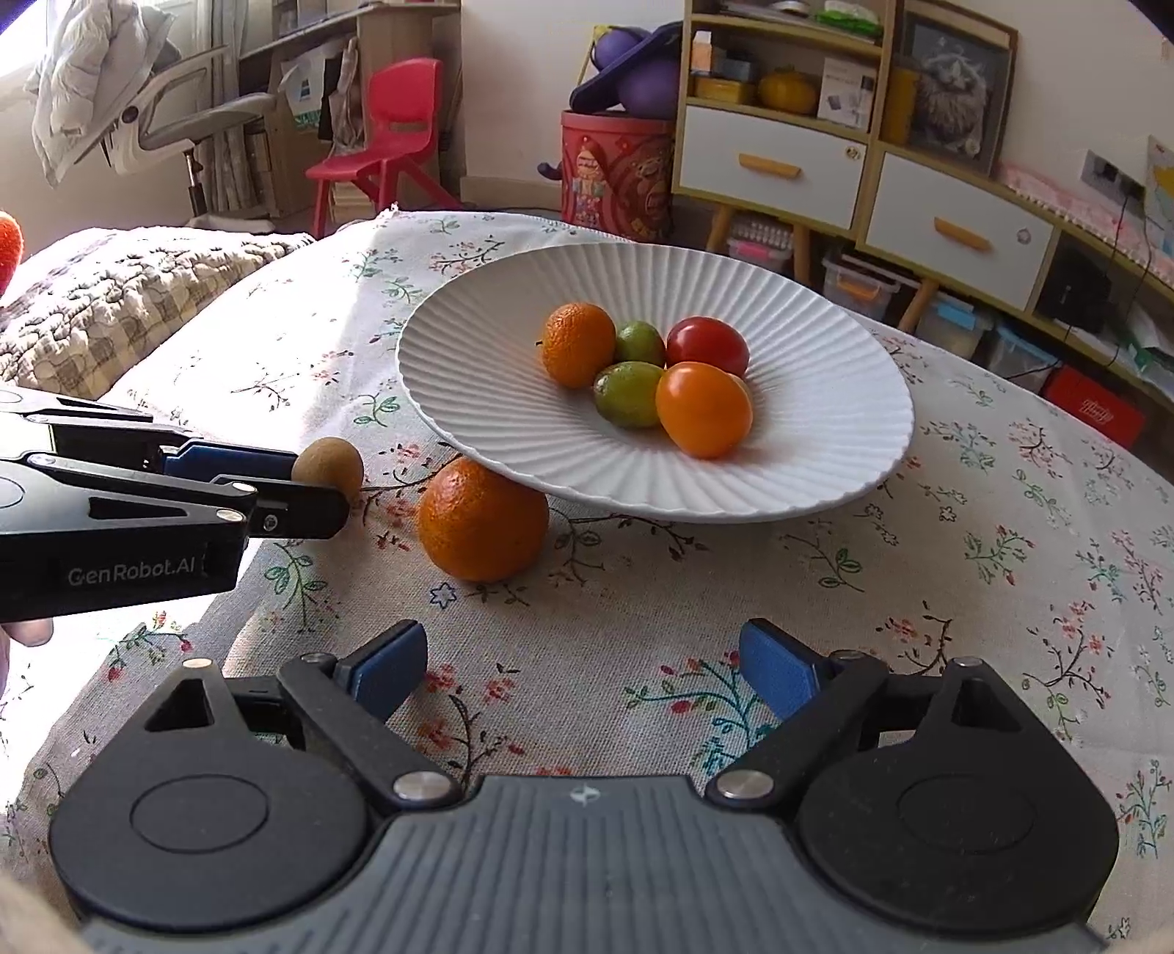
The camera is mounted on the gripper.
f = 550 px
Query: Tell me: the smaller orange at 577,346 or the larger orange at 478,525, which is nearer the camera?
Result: The larger orange, it seems.
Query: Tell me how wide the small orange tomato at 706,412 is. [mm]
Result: Around 36 millimetres across.
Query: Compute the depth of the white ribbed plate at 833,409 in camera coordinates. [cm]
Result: 20 centimetres.
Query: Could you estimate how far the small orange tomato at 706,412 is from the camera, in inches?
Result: Roughly 7 inches.
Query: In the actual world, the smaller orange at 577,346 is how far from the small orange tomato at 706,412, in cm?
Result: Close to 6 centimetres.
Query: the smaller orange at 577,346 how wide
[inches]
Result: Probably around 1 inch.
